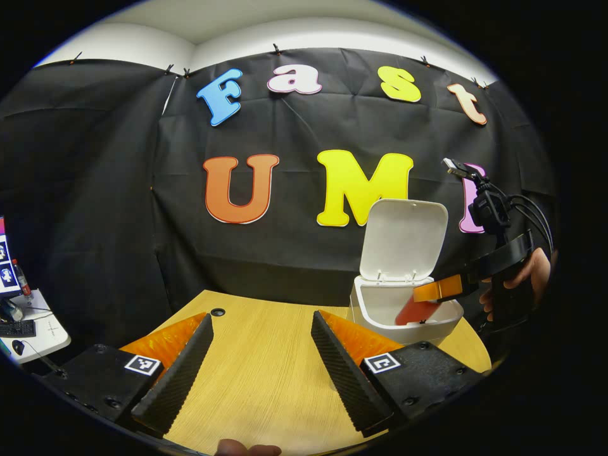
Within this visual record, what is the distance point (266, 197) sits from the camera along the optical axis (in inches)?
24.34

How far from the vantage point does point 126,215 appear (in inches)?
21.47

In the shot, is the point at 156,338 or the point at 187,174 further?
the point at 187,174

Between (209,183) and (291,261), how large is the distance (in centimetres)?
40.9

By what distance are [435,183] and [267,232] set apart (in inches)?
23.80

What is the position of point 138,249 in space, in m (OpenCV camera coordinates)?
(-0.644, 0.094, 0.597)

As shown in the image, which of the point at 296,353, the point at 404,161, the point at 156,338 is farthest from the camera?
the point at 404,161

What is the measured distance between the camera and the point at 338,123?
0.56 metres

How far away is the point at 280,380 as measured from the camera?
0.29 meters

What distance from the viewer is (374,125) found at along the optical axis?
21.61 inches

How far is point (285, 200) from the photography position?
61.5 cm

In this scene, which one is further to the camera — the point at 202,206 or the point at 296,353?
the point at 202,206

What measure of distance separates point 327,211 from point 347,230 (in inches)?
3.65

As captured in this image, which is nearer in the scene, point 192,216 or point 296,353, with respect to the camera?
point 296,353

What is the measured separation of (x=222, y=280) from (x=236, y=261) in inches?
4.32

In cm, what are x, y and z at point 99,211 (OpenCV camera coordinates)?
(-70.9, -7.7, 43.6)

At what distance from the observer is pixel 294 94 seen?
55.2 cm

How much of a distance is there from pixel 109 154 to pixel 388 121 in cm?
100.1

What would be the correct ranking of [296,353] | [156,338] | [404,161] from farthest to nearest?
1. [404,161]
2. [296,353]
3. [156,338]

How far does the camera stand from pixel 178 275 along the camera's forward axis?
0.69 m

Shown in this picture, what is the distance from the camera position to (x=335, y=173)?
1.913ft

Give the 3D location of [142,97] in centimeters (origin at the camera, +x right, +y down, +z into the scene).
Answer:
(-64.7, -66.7, 48.2)

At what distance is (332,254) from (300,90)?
64.0 cm
